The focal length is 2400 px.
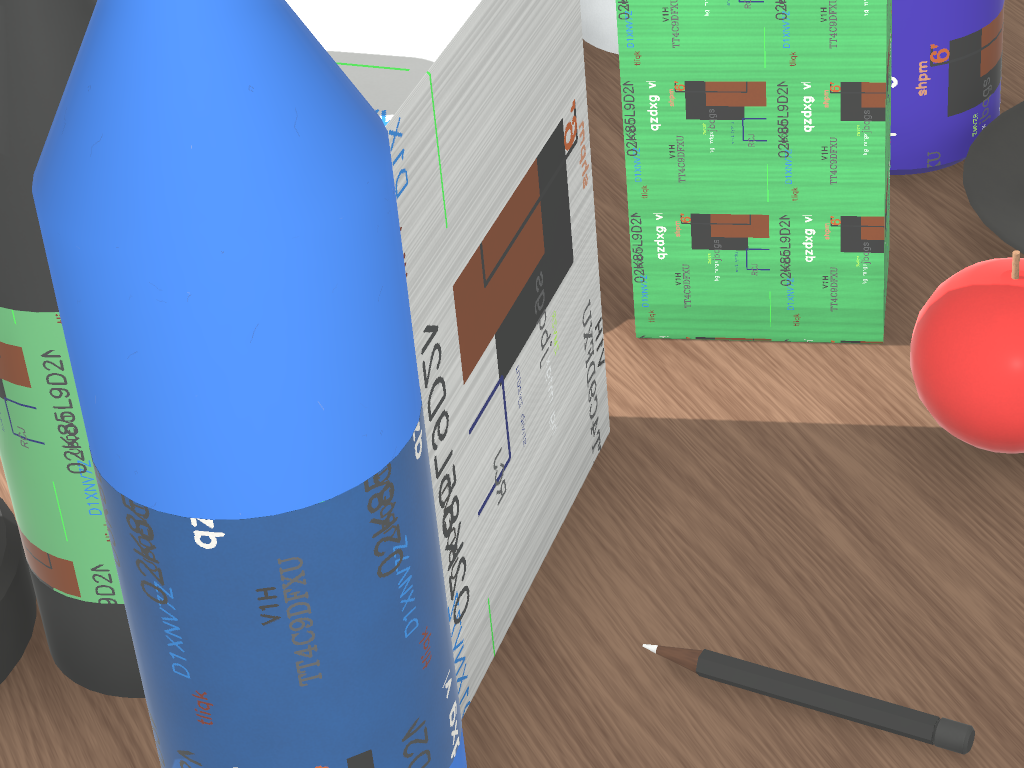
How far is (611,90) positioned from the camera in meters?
1.09

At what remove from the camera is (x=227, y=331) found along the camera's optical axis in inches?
22.29

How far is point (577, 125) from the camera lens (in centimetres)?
79.2

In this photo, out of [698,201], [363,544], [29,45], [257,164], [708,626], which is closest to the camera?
[257,164]

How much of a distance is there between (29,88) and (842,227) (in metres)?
0.34

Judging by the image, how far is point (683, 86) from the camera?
2.818ft

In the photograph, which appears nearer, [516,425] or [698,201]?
[516,425]

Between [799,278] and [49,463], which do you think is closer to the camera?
[49,463]

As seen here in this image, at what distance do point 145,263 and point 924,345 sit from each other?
355 millimetres

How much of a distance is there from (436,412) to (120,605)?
0.13 metres

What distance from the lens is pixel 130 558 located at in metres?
0.62

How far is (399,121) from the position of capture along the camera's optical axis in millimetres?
643

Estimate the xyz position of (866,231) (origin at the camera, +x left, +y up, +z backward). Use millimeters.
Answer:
(-130, 56, -881)

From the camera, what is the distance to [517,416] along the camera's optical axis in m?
0.77

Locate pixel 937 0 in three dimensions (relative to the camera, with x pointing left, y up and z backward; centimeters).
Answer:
(-17.0, 15.3, -95.9)

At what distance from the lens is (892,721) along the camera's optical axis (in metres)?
0.73

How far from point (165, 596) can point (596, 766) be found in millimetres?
174
